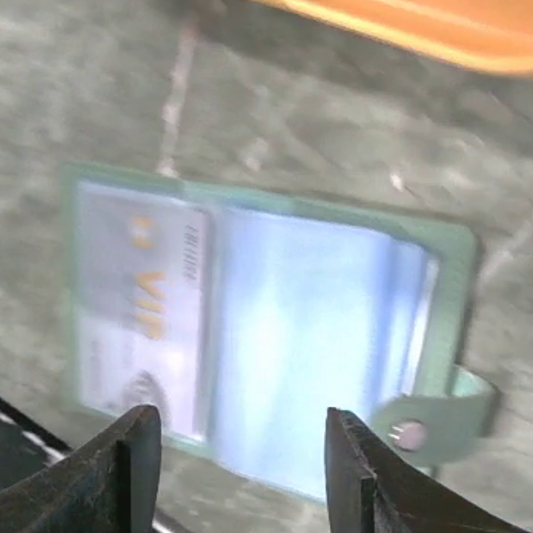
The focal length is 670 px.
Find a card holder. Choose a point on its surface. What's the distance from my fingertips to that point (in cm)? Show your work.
Where the fingertips would meet: pixel (241, 426), depth ≈ 14.9 cm
Card holder: pixel (271, 306), depth ≈ 21.8 cm
Forward = object depth - fingertip depth = 21.8 - 14.9 = 6.9 cm
Right of the fingertips ≈ 0.7 cm
Down from the fingertips ≈ -3.0 cm
Total distance = sqrt(forward^2 + right^2 + down^2) = sqrt(6.9^2 + 0.7^2 + (-3.0)^2) = 7.6 cm
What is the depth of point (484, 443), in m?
0.202
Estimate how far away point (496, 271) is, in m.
0.187
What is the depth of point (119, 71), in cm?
23.7
